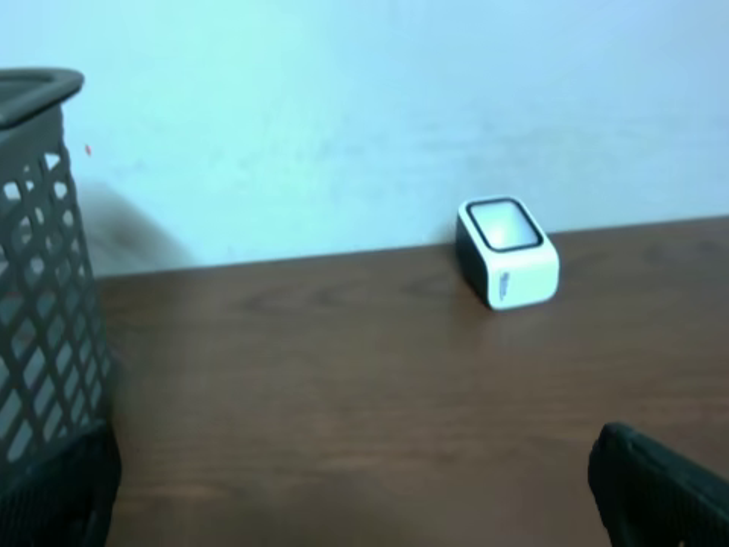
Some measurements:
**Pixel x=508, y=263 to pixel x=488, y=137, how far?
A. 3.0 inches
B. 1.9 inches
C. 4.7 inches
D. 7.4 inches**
D

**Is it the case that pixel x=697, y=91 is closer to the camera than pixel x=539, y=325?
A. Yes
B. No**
B

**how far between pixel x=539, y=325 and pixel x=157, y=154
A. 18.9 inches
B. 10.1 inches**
A

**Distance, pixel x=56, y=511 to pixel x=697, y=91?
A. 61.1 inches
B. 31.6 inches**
B

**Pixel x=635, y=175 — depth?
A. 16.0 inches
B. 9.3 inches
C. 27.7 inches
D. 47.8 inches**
C

